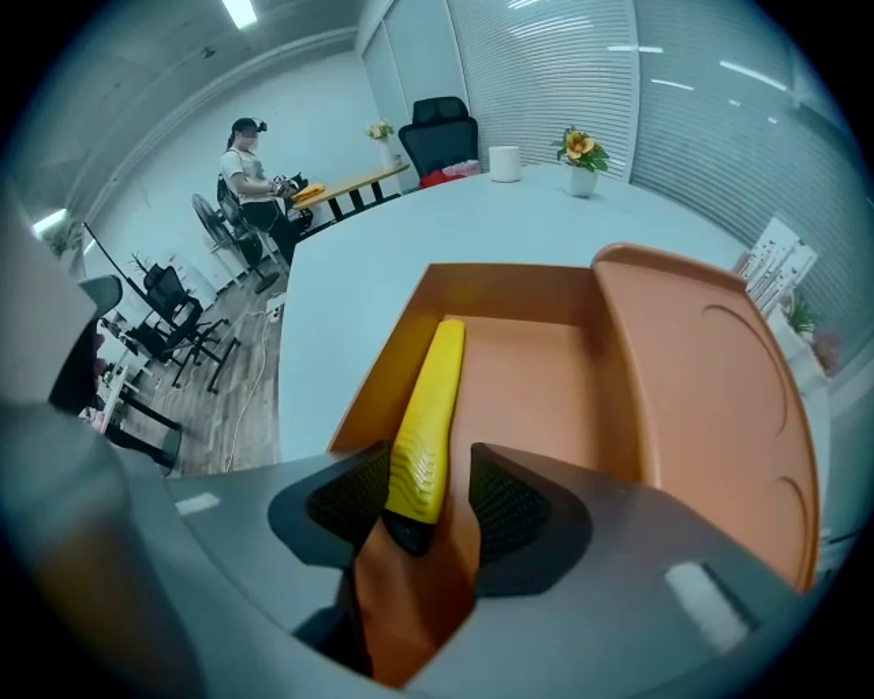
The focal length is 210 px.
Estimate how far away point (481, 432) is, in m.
0.125
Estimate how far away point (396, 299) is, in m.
0.222
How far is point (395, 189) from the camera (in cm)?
305.0
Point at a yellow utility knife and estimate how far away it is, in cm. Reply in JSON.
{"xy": [426, 404], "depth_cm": 13.0}
